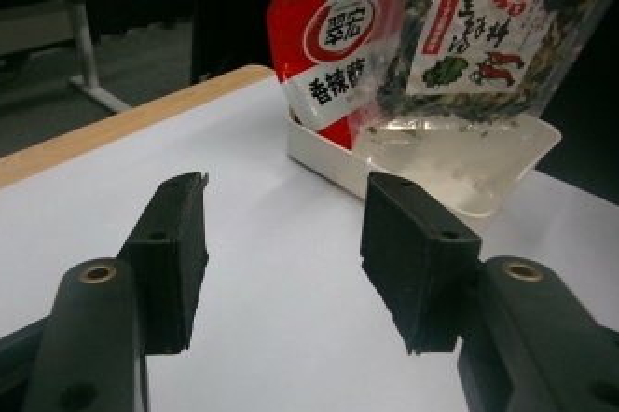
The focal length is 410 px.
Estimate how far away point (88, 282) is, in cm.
7.3
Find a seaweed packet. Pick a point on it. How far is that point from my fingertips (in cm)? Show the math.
Where the fingertips would meet: pixel (277, 206), depth ≈ 10.8 cm
Seaweed packet: pixel (332, 36), depth ≈ 38.9 cm
Forward = object depth − fingertip depth = 38.9 − 10.8 = 28.1 cm
Right of the fingertips ≈ 6.6 cm
Down from the fingertips ≈ -17.7 cm
Total distance = √(forward² + right² + down²) = √(28.1² + 6.6² + (-17.7)²) = 33.9 cm
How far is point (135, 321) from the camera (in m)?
0.066
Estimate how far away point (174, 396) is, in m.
0.254
